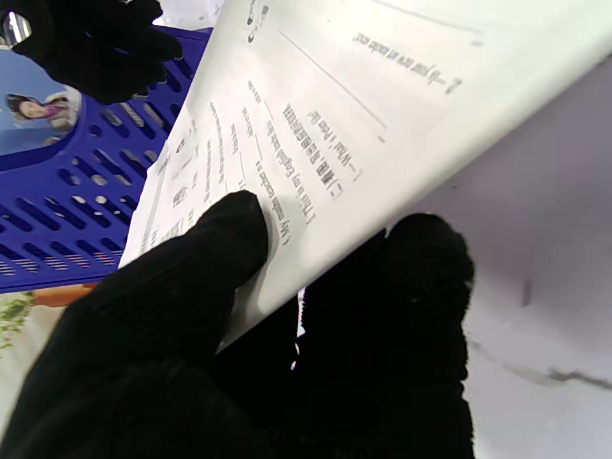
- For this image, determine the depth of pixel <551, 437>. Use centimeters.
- 12.3 cm.
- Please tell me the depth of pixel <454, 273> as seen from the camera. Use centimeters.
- 8.2 cm.
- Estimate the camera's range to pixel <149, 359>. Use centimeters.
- 5.7 cm.
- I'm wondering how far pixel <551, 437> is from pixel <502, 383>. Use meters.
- 0.019 m.
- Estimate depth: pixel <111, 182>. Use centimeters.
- 32.8 cm.
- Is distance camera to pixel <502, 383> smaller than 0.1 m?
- No.
